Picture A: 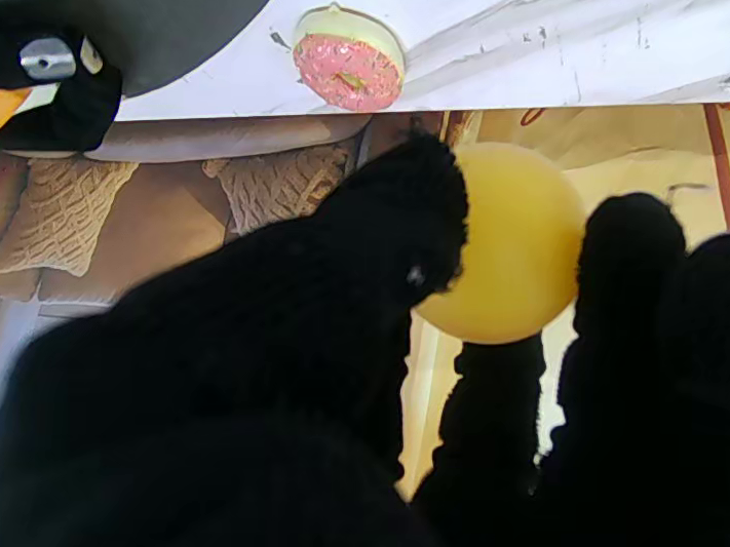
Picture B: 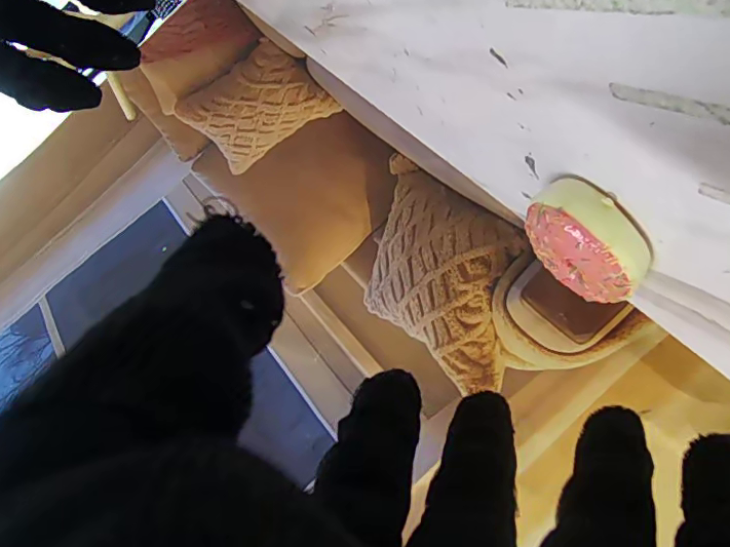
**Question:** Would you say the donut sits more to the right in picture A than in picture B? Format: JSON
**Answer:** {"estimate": "no"}

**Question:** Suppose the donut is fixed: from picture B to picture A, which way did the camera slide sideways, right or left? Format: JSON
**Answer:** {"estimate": "right"}

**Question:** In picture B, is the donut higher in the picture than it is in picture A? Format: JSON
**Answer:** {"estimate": "no"}

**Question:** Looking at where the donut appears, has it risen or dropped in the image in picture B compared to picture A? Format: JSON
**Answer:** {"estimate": "dropped"}

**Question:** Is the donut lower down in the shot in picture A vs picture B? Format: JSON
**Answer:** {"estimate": "no"}

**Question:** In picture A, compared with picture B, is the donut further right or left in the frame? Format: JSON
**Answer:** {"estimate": "left"}

